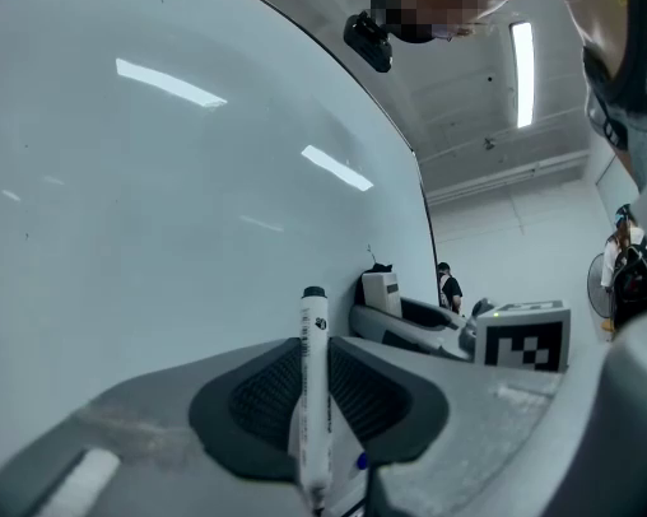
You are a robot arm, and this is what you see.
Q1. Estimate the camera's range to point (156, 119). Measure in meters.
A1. Maybe 0.080 m.

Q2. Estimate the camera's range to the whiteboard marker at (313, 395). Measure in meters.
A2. Maybe 0.098 m.

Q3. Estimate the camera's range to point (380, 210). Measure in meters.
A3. Maybe 0.307 m.

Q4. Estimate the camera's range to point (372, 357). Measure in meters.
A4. Maybe 0.081 m.

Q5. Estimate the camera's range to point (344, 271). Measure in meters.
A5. Maybe 0.214 m.

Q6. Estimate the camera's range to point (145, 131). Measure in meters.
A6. Maybe 0.076 m.

